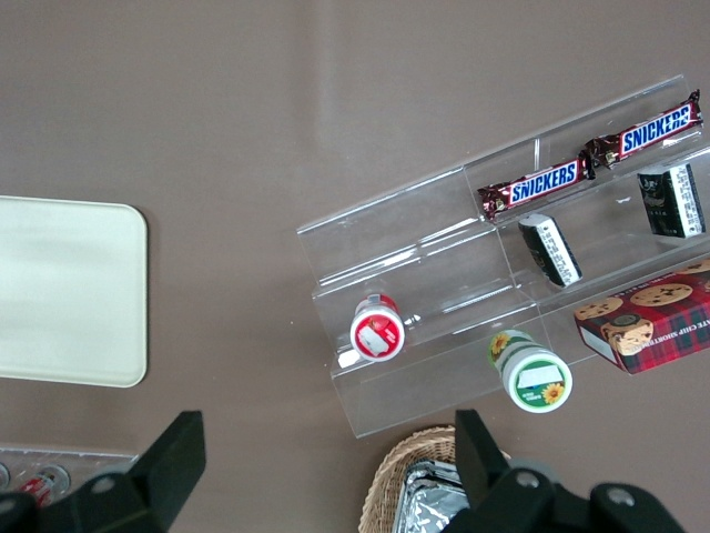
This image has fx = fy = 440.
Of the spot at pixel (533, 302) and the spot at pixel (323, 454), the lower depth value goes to the spot at pixel (533, 302).
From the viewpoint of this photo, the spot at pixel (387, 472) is 58.4 centimetres away.
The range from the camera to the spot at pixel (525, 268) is 57.5 centimetres.
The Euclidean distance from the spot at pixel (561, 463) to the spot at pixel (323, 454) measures 33.1 centimetres.
